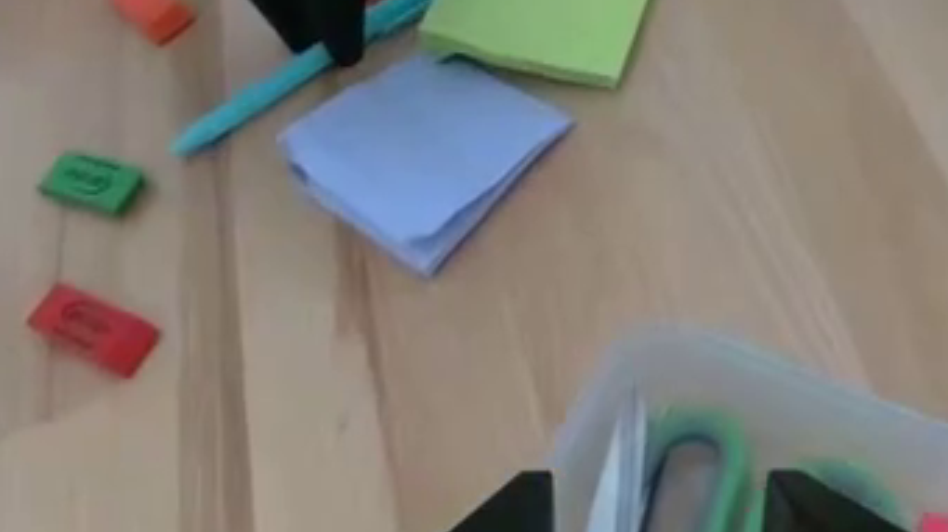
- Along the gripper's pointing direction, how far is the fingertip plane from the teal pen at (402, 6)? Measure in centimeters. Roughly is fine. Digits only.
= 29
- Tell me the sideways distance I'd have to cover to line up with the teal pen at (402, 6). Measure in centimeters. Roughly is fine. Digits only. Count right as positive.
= -8
